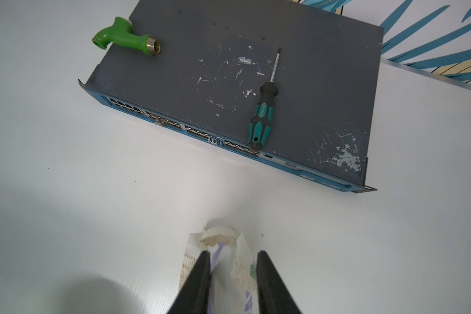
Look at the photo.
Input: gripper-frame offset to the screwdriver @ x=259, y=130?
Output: The hand-frame displacement from the fingertips to the screwdriver @ x=259, y=130 is 0.033 metres to the right, 0.011 metres up and 0.166 metres forward.
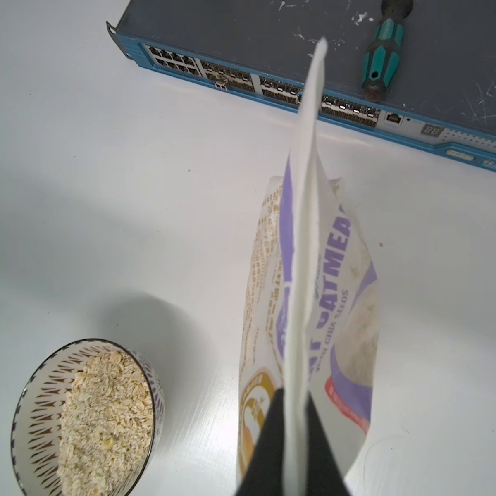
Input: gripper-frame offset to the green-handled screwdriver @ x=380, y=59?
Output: The hand-frame displacement from the fingertips to the green-handled screwdriver @ x=380, y=59 is 0.072 metres to the right, 0.112 metres up and 0.203 metres forward.
